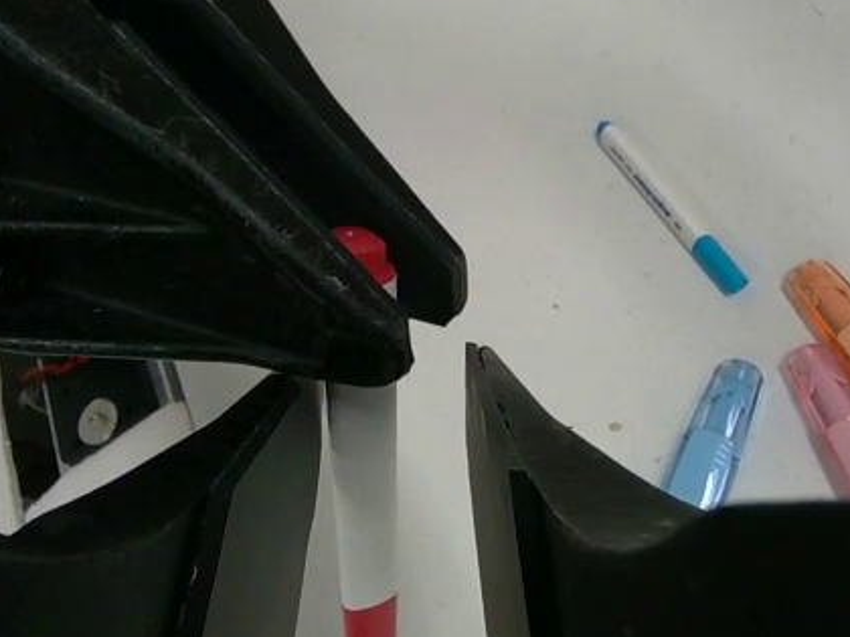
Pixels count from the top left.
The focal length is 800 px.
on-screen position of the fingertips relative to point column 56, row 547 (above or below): Above.
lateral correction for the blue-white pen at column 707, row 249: 14.5 centimeters to the right.
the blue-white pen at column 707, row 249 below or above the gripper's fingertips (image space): Above.
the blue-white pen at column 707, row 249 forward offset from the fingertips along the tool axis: 17.2 centimeters.
